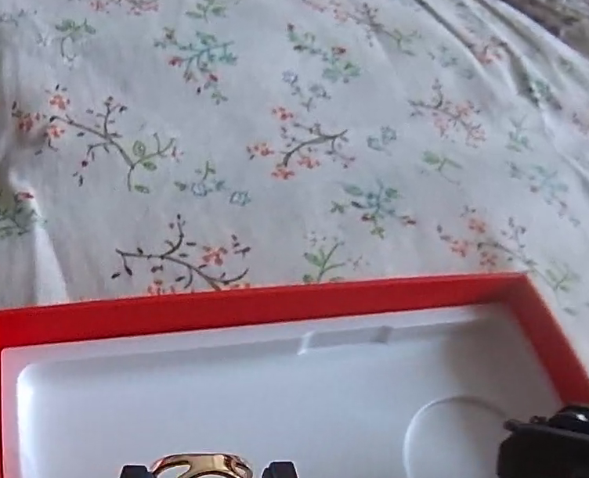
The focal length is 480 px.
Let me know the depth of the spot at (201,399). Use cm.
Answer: It's 15.2 cm away.
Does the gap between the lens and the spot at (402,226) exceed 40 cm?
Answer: No.
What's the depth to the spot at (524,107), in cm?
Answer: The depth is 38.5 cm.
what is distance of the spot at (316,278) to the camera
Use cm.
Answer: The depth is 24.1 cm.
